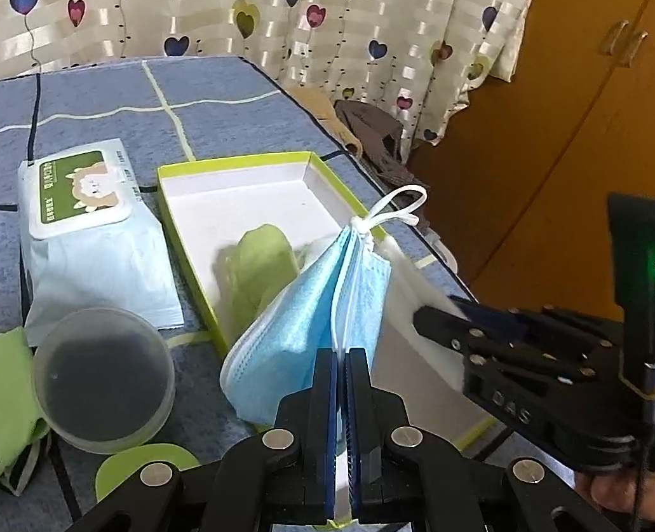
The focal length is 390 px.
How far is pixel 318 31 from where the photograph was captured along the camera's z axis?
715 mm

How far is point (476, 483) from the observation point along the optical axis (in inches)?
2.63

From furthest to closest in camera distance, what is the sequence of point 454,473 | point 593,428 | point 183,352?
1. point 183,352
2. point 593,428
3. point 454,473

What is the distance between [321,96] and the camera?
67.3cm

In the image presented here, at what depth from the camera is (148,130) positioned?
0.373m

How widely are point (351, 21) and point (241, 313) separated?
78.1 centimetres

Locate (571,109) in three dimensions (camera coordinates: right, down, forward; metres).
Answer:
(0.575, -0.370, 0.740)

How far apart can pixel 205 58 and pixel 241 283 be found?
486mm

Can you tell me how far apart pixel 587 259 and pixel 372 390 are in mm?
951

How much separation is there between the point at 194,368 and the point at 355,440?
16.8 centimetres

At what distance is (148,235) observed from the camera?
203 millimetres

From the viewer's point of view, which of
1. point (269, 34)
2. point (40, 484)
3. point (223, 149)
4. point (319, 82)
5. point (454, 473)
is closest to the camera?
point (454, 473)

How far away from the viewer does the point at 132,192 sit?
0.213 metres

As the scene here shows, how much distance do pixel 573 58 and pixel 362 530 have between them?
98.6 centimetres

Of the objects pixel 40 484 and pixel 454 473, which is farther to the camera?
pixel 40 484

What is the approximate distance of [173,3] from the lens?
1.614ft

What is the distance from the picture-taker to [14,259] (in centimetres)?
22.1

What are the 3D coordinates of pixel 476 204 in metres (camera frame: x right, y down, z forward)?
(0.416, -0.172, 1.034)

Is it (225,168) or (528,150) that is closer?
(225,168)

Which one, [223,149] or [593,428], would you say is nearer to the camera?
[593,428]

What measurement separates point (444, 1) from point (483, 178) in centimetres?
48.7

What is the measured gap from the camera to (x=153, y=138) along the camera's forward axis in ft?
1.196

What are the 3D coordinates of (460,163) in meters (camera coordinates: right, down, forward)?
(0.373, -0.288, 1.033)
